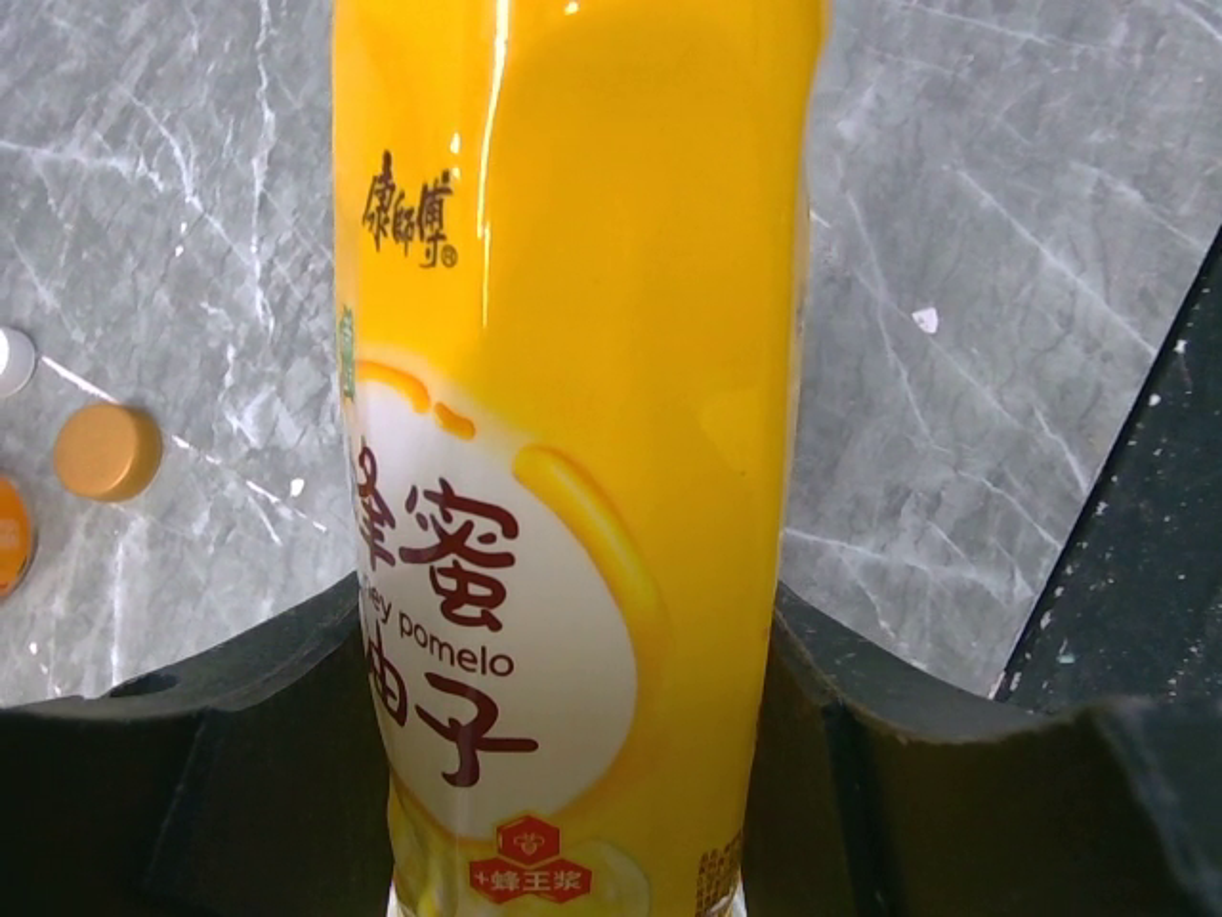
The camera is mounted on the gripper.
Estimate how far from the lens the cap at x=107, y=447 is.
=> 29.6 cm.
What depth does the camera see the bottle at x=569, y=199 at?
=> 5.7 cm.
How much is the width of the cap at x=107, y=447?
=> 4.2 cm.
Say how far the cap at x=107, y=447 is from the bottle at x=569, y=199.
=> 31.0 cm.
